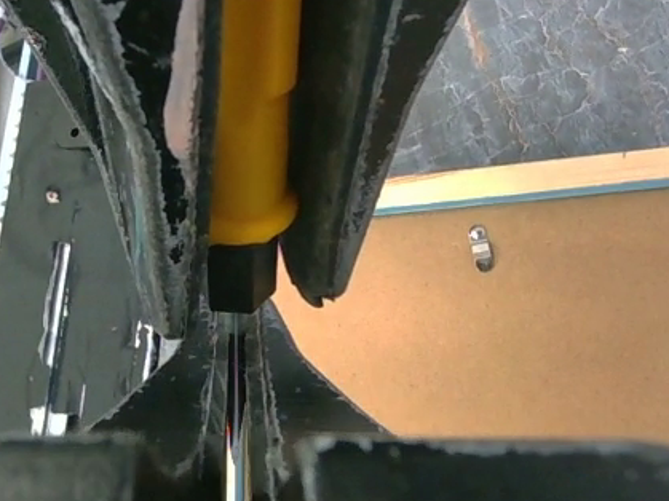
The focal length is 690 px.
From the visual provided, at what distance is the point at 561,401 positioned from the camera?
12.08 inches

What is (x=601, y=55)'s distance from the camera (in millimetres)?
347

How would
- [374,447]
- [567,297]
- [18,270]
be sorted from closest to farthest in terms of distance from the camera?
1. [374,447]
2. [567,297]
3. [18,270]

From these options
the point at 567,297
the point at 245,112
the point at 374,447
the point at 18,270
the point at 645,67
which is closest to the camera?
the point at 374,447

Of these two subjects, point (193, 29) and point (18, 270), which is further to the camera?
point (18, 270)

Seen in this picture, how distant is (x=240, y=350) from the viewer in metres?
0.109

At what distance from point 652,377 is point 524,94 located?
14.3 centimetres

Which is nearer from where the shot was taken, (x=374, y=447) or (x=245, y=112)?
(x=374, y=447)

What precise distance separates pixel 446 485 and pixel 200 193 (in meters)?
0.055

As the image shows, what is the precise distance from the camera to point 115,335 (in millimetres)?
373

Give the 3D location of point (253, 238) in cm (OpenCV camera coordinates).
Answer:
(-1.2, -0.2, 9.8)

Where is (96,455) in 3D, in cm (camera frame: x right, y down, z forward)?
(-1.2, 1.0, 3.3)

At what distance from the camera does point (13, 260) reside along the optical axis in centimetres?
39.9

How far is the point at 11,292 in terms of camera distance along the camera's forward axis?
0.394 m

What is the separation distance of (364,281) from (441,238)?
0.136 feet

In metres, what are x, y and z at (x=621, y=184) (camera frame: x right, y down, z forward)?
(0.123, -0.029, 0.315)

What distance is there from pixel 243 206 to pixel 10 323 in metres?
0.350

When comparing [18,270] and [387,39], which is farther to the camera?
[18,270]

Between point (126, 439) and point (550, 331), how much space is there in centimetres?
29.9

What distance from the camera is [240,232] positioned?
3.81 inches

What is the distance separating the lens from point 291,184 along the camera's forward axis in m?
0.099

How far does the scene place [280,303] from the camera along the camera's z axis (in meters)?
0.348
